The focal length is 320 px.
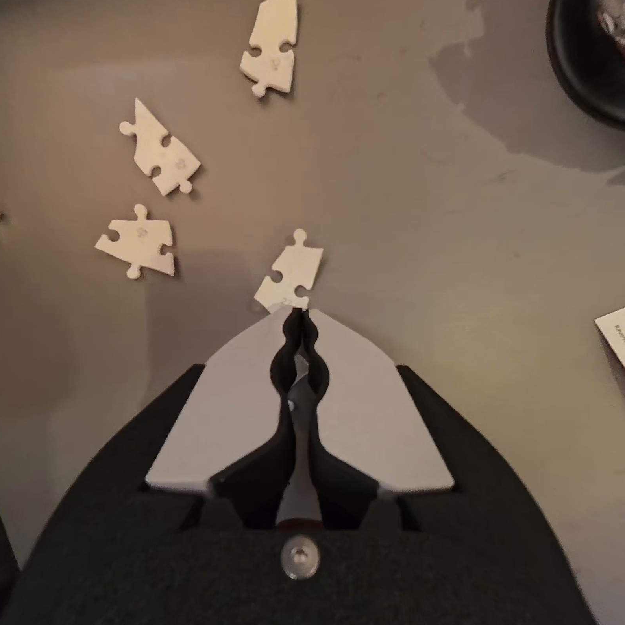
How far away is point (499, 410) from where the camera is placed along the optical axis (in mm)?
138

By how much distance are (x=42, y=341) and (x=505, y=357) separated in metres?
0.222

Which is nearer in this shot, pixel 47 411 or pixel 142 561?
pixel 142 561

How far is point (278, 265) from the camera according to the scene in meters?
0.146

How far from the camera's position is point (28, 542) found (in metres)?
0.153

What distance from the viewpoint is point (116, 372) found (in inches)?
6.01

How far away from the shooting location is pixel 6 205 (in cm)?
16.0

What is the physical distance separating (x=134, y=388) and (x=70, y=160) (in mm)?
115

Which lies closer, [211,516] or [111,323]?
[211,516]

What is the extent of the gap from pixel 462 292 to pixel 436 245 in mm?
24

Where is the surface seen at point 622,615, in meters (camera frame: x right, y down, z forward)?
(0.134, 0.131, 0.130)

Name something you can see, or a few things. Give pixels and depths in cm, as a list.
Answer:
- table (163, 156): 15.2 cm
- black stand (588, 82): 13.4 cm

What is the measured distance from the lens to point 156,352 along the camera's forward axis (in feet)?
0.497

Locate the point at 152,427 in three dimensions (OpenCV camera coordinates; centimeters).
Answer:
(-3.8, 2.7, 7.1)

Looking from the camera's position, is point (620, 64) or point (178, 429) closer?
point (178, 429)

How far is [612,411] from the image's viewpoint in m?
0.134

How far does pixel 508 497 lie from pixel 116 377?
0.539 feet

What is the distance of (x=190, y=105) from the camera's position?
0.506 ft
